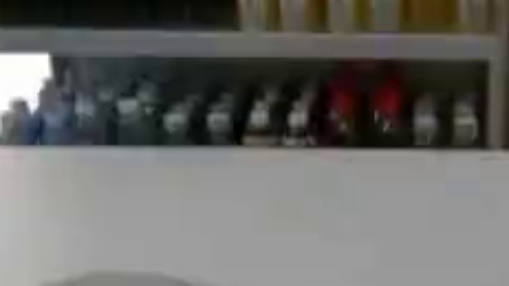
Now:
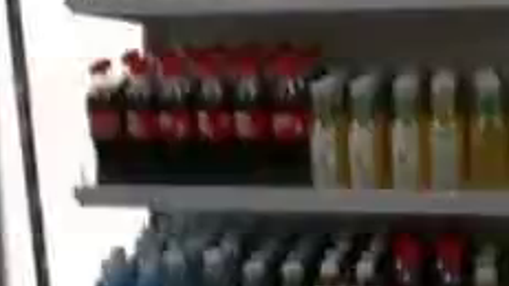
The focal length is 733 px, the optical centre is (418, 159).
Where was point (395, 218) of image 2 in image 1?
[330, 65]
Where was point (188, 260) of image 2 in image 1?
[100, 112]
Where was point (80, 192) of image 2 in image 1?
out of view
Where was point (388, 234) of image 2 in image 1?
[321, 81]
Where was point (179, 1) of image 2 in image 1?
out of view
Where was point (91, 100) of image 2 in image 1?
out of view
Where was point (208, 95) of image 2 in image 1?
out of view
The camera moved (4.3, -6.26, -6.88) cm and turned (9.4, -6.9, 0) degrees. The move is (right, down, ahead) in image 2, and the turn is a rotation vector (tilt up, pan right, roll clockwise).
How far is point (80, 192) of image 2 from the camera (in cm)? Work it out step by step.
Match in image 1: out of view, so can't triangulate
Depth ≈ 138.3 cm
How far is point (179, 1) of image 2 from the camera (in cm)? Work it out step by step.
Match in image 1: out of view, so can't triangulate
Depth ≈ 131.7 cm
